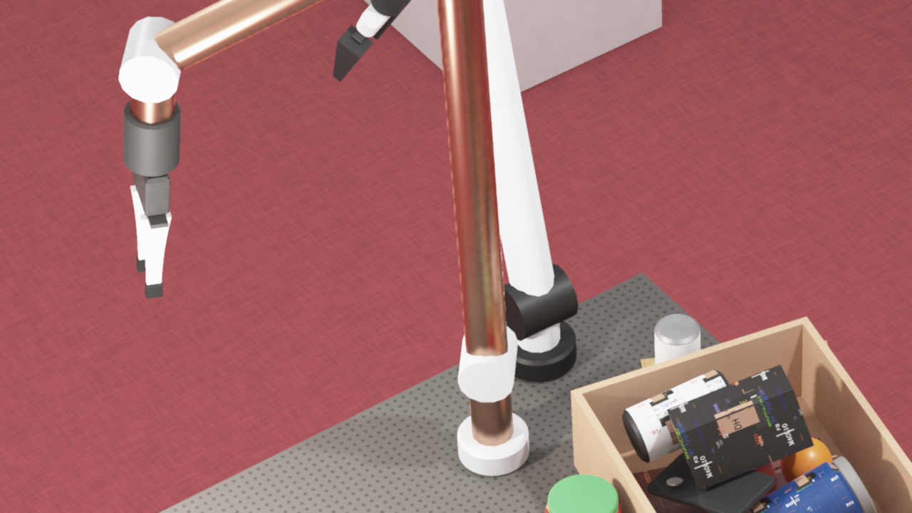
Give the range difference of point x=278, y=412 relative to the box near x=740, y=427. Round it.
5 ft.

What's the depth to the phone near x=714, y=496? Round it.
13 ft.

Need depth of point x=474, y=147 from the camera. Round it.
12 ft.

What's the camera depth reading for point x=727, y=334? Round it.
18 ft.

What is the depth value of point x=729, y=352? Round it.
13 ft.

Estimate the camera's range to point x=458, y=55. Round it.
12 ft.

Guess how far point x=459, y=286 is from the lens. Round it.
18 ft.

